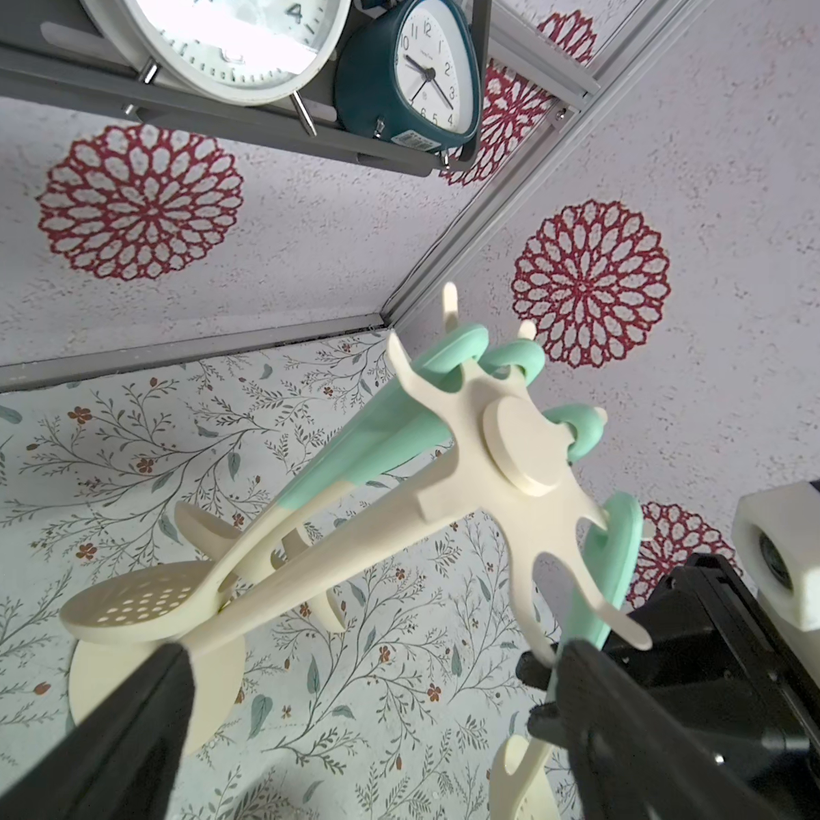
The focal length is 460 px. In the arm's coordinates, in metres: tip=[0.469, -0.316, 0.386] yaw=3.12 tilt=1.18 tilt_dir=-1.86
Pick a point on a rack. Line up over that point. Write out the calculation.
Rack: pixel (24, 49)
Going straight down, the gripper lands at: (120, 740)
Error right in the picture ≈ -0.134 m
Error up in the picture ≈ 0.179 m
Picture right, in the arm's axes = (cos(yaw), sin(yaw)) = (cos(3.12), sin(3.12)) = (-1.000, 0.022)
Picture up, in the arm's axes = (-sin(yaw), cos(yaw)) = (-0.022, -1.000)
Move = error right · picture right + error up · picture up = -0.134 · (-1.000, 0.022) + 0.179 · (-0.022, -1.000) = (0.130, -0.182) m
New position = tip + move = (0.469, -0.316) + (0.130, -0.182) = (0.599, -0.498) m
Distance to move = √(0.130² + (-0.182)²) = 0.224 m
Already lined up (within 0.02 m)? 0.224 ≥ 0.02, so no
